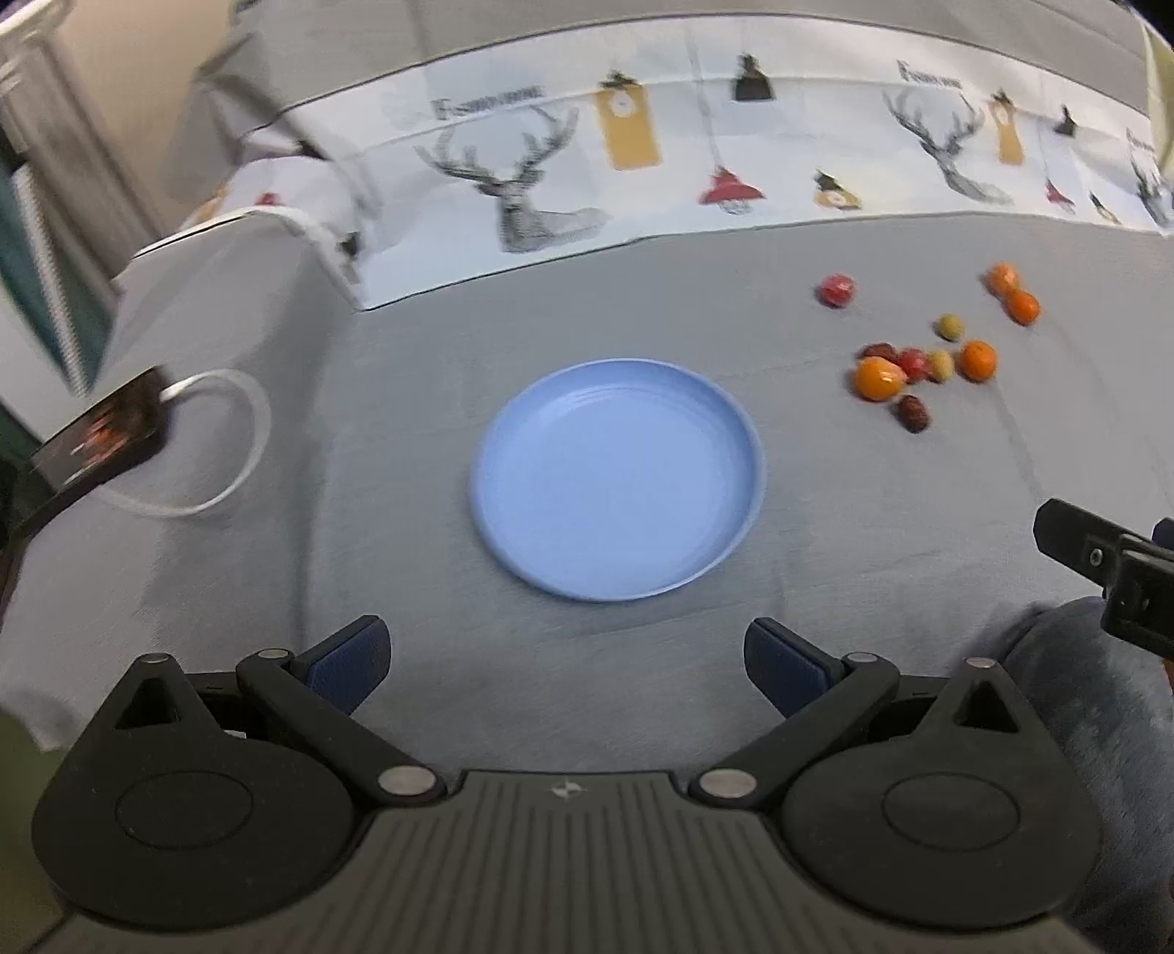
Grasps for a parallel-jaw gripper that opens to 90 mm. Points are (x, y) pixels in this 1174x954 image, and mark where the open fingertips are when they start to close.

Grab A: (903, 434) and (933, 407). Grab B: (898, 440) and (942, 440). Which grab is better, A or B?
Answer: A

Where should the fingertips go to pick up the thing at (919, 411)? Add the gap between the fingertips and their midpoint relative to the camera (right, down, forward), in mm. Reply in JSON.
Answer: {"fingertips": [[891, 414], [934, 415]], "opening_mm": 42, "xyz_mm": [274, -60, 375]}

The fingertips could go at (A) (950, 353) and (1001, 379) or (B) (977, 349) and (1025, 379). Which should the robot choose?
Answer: A

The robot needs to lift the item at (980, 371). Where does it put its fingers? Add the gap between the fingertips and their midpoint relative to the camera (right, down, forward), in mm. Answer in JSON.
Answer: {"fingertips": [[947, 354], [1004, 377]], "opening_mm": 62, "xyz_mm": [367, -112, 386]}

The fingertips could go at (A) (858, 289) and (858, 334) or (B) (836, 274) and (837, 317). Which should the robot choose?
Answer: B

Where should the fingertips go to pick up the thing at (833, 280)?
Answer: [[809, 283], [864, 305]]

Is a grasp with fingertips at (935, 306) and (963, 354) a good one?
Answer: No

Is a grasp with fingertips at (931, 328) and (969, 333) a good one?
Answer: Yes

